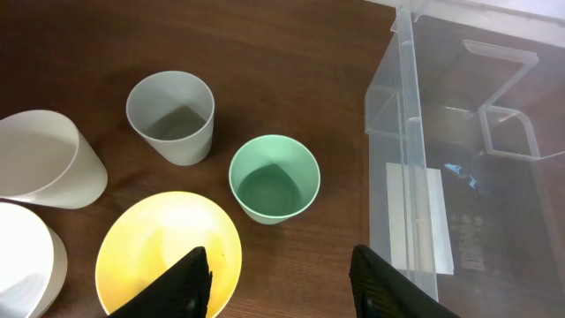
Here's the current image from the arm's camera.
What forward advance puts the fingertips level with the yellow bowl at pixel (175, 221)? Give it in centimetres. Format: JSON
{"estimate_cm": 16.3}

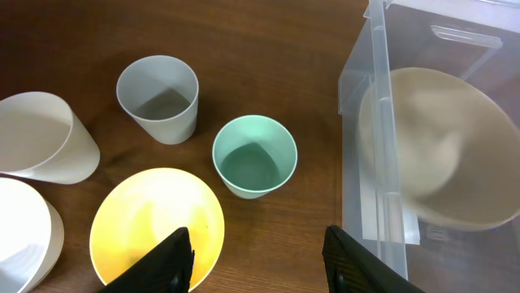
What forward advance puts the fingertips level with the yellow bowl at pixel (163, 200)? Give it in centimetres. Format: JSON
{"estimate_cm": 16.6}

